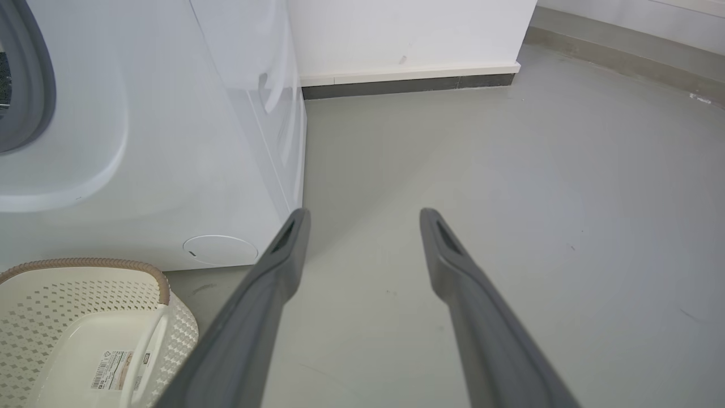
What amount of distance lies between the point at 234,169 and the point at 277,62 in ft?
0.879

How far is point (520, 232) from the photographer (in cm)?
57.1

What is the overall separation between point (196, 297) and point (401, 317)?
14.53 inches

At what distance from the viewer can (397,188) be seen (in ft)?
2.144

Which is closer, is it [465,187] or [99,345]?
[99,345]

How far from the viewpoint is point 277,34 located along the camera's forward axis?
516 millimetres

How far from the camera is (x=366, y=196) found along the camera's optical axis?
0.641 metres

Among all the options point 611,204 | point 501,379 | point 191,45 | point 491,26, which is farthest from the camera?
point 491,26

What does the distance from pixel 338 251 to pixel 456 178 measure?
13.19 inches

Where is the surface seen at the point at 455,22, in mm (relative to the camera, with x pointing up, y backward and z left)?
(485, -749, -258)

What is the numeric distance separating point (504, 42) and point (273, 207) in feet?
2.720

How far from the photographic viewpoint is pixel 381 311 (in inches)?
18.97

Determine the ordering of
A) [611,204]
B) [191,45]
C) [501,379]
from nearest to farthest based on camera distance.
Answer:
[501,379] → [191,45] → [611,204]

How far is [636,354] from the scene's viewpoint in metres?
0.421

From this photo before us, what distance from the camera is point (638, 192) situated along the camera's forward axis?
62.4 cm

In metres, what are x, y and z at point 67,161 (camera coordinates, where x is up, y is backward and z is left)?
(0.046, -0.309, 0.339)

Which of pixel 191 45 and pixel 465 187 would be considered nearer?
pixel 191 45

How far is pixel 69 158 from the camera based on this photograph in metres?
0.306

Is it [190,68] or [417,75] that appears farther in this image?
[417,75]

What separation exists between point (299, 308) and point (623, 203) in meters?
0.732

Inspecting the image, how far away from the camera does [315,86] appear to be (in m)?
0.879

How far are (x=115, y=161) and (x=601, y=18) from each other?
1.703 meters

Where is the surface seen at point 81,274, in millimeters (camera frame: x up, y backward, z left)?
(-110, -397, 414)
